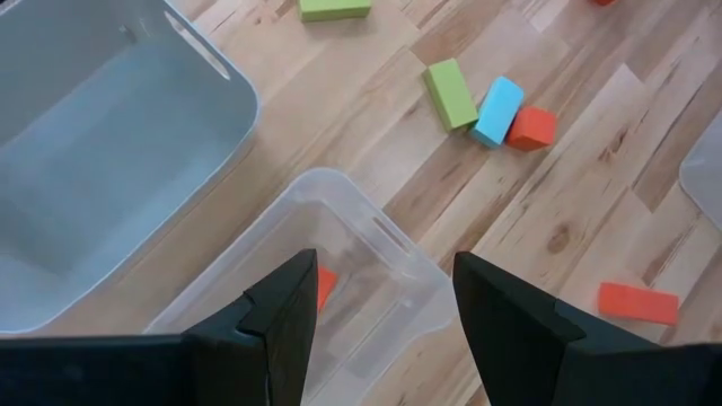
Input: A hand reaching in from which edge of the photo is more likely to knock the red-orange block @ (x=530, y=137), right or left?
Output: Right
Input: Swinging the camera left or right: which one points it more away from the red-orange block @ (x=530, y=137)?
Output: Left
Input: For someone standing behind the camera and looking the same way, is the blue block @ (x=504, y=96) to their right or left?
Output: Right
